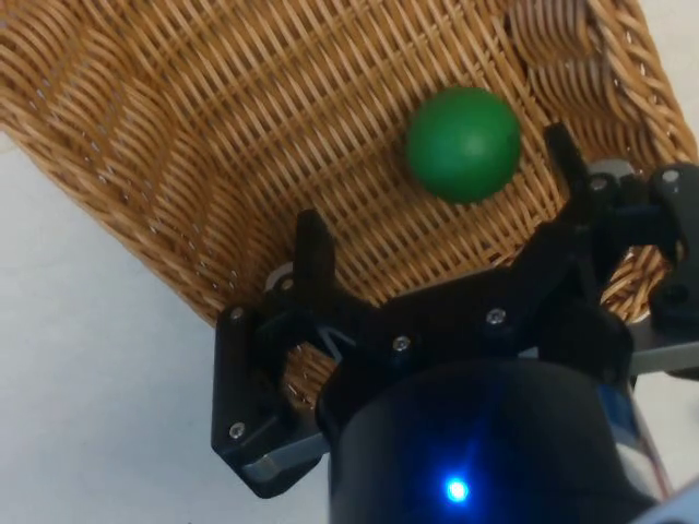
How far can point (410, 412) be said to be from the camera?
0.118 m

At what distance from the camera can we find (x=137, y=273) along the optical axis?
1.069ft

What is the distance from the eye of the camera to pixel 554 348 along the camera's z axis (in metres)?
0.135

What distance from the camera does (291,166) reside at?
0.285m

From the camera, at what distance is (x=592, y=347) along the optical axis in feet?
0.437

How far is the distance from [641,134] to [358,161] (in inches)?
4.35

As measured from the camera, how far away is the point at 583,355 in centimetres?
13.2

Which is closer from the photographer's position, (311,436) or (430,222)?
(311,436)

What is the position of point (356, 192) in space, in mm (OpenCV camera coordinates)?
(2, -36, 294)

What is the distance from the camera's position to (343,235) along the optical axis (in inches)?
12.00

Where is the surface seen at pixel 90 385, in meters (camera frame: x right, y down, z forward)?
(-0.143, 0.061, 0.366)

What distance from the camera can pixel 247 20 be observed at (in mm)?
252

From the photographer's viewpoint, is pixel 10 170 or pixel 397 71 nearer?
pixel 397 71

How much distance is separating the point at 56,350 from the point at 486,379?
11.54 inches

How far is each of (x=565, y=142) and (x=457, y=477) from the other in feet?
0.448

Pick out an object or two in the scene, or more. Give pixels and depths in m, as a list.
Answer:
- weave [220, 131]: 0.274 m
- ball [464, 145]: 0.249 m

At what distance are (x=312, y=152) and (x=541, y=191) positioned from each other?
0.342 ft

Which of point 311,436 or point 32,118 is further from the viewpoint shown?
point 32,118
